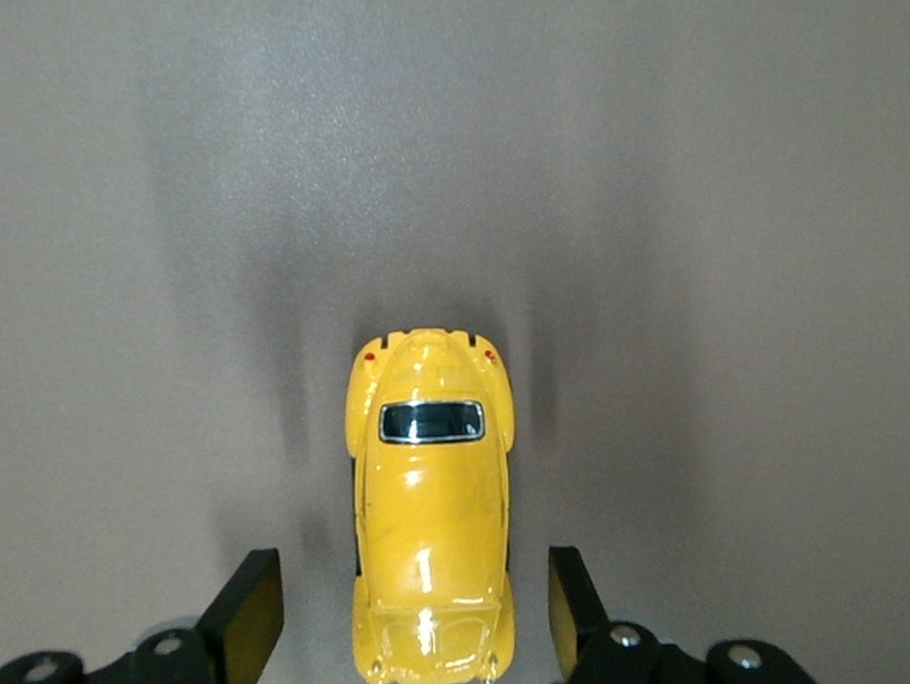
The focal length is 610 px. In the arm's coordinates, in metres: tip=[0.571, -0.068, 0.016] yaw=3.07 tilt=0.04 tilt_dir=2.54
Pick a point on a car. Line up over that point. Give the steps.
Car: at (429, 509)
Spot straight below the gripper: (415, 567)
Offset right in the picture ≈ 0.004 m
Offset up in the picture ≈ 0.018 m
Picture right, in the arm's axes = (cos(yaw), sin(yaw)) = (cos(3.07), sin(3.07)) = (-0.997, 0.072)
Picture up, in the arm's axes = (-sin(yaw), cos(yaw)) = (-0.072, -0.997)
Move = offset right * picture right + offset up * picture up = 0.004 * (-0.997, 0.072) + 0.018 * (-0.072, -0.997) = (-0.005, -0.018) m
Target = tip + move = (0.571, -0.068) + (-0.005, -0.018) = (0.566, -0.086) m
Length of the move = sqrt((-0.005)^2 + (-0.018)^2) = 0.019 m
Lined up to begin with (within 0.02 m)? 0.019 < 0.02, so yes
